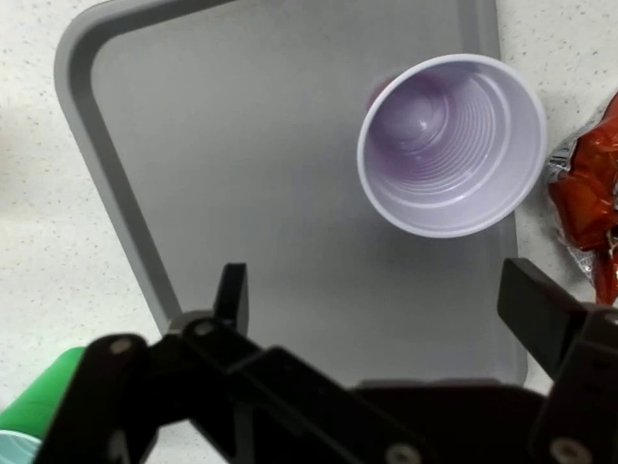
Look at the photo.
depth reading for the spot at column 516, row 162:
261mm
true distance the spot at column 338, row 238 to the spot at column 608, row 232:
190mm
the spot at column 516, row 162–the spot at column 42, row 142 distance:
340mm
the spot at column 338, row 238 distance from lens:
388mm
